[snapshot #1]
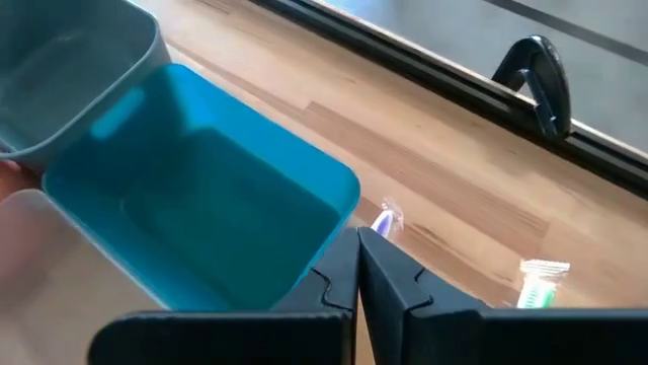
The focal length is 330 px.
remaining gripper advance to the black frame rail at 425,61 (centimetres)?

23.4

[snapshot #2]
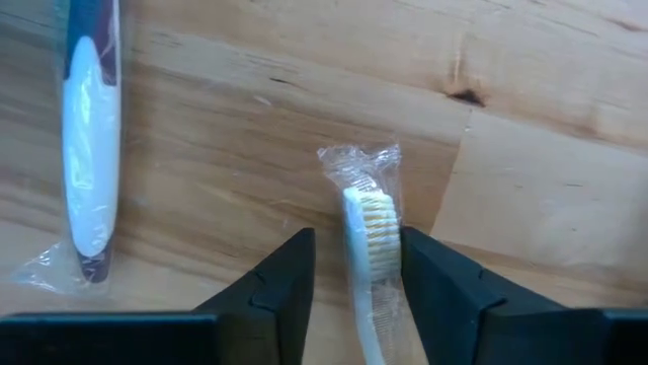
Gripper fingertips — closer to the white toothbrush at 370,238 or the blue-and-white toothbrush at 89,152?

white toothbrush

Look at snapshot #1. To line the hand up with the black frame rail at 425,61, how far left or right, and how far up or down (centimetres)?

right 7.8 and up 5.4

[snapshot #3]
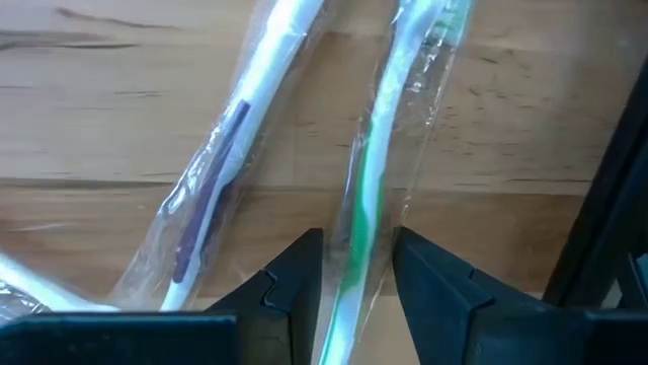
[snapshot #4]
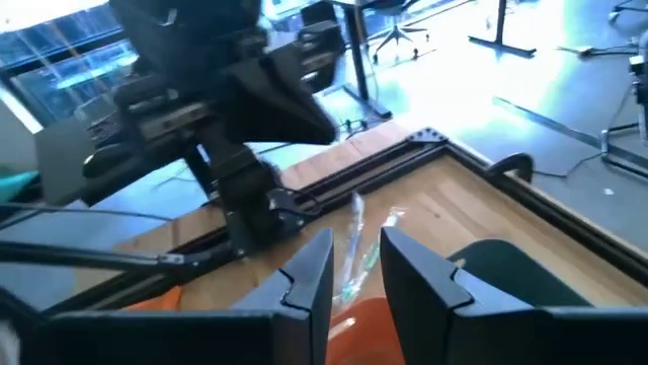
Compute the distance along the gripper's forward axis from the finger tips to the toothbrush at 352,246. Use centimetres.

34.6

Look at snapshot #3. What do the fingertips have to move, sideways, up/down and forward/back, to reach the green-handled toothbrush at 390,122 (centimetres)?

right 0.7, up 3.9 and back 0.1

